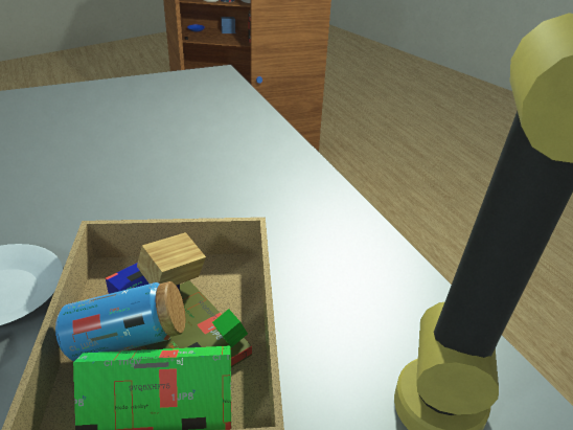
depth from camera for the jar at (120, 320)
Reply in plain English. The scene depth at the jar at (120, 320) is 652 mm.
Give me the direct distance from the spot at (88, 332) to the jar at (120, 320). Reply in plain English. The estimated distance from the jar at (120, 320) to the spot at (88, 332) is 43 mm.
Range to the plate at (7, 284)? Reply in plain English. In this image, the depth of the plate at (7, 284) is roughly 840 mm.
